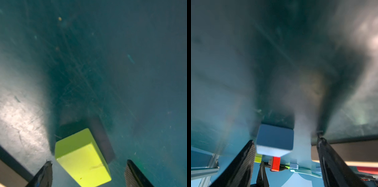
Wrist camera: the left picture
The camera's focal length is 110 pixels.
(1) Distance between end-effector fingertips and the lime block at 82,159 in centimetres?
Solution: 1.5
